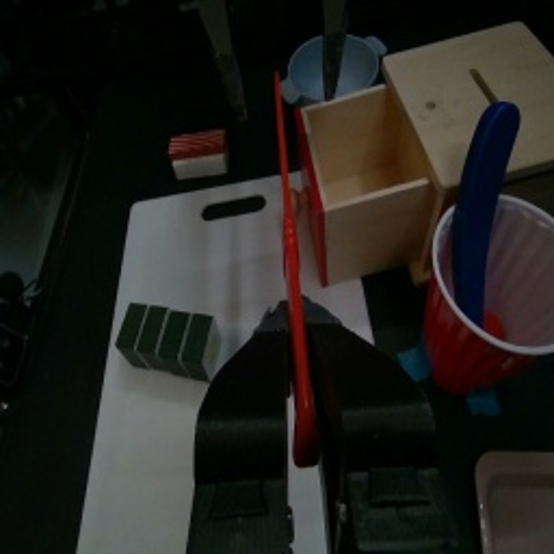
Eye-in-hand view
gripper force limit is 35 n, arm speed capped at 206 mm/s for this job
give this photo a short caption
robot gripper holding a red utensil over a table

What depth does the camera see the white board at pixel (174, 466) at (mm)?
299 mm

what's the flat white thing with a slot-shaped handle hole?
a cutting board

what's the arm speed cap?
206 mm/s

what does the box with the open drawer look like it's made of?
light-coloured wood

